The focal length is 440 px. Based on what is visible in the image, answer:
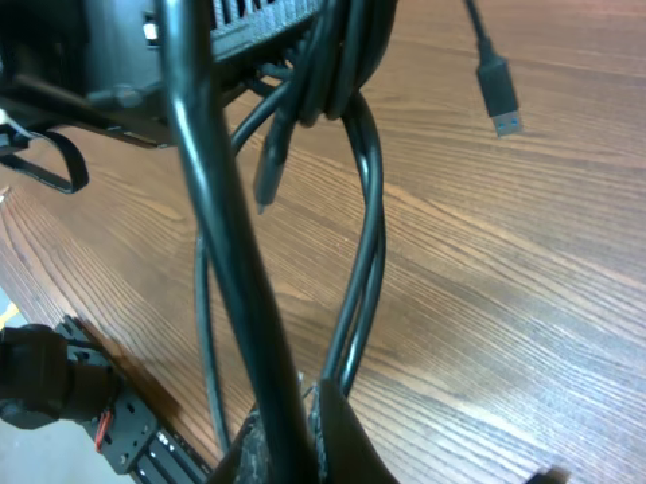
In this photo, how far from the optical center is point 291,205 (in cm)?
56.0

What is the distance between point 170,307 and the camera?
0.563 meters

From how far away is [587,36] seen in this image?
1.655ft

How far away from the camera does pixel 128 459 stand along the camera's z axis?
463 mm

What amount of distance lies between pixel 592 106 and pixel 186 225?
518 mm

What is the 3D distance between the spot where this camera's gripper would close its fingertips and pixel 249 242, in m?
0.053

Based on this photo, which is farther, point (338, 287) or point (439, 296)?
point (338, 287)

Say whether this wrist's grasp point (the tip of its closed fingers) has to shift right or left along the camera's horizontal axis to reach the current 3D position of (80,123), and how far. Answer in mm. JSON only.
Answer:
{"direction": "left", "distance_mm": 77}

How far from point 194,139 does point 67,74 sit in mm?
100

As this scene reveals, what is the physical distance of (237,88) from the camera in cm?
15.2

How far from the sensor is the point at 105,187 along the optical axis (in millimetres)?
730

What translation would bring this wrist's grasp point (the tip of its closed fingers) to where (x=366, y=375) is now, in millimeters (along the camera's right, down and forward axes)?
(45, 97, 335)

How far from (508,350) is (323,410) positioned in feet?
1.195

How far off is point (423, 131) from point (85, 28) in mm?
456

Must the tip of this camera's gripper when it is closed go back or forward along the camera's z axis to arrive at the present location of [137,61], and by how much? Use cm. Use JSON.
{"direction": "forward", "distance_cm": 2.9}

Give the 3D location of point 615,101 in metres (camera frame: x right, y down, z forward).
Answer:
(0.306, -0.147, 0.458)

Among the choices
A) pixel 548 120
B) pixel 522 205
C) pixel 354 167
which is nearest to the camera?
pixel 522 205

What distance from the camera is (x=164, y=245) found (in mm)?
617

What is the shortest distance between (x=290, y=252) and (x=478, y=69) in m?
0.324

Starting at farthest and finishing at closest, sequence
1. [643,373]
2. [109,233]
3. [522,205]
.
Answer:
[109,233], [522,205], [643,373]

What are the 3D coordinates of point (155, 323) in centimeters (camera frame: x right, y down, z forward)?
(-21.8, 10.6, 56.1)

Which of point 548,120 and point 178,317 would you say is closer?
point 548,120

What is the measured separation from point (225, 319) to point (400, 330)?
21.2cm

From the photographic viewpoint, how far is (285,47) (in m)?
0.140

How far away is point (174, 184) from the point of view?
0.666 meters

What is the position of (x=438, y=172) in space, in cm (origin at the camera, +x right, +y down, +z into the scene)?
(13.1, -7.9, 50.0)
